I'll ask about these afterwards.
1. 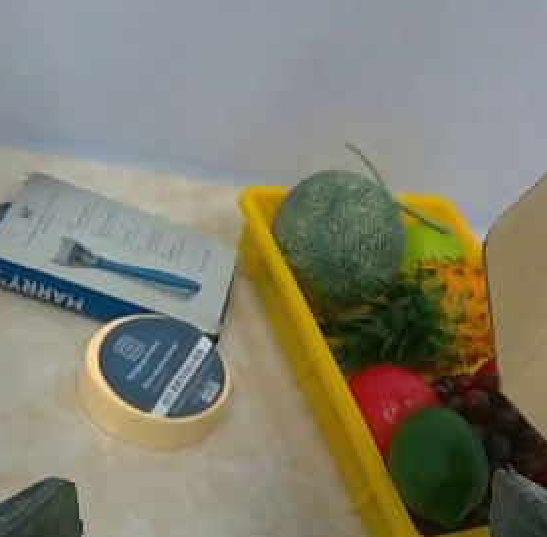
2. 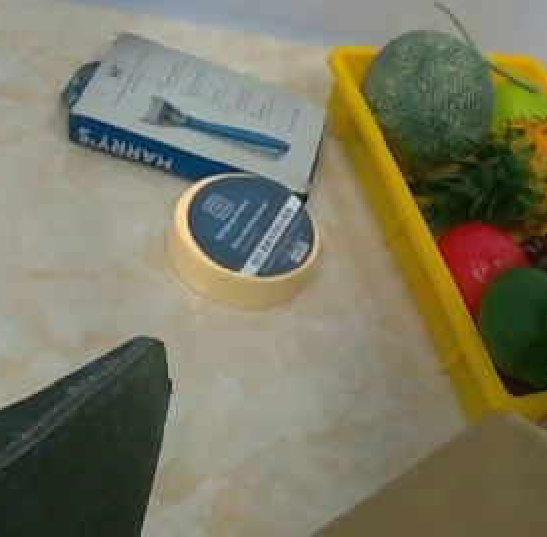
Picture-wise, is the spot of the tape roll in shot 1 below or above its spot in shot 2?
below
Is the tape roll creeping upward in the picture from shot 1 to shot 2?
yes
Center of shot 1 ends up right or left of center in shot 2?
right
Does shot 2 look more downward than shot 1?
yes
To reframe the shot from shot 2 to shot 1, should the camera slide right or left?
right
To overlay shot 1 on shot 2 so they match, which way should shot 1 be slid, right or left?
right
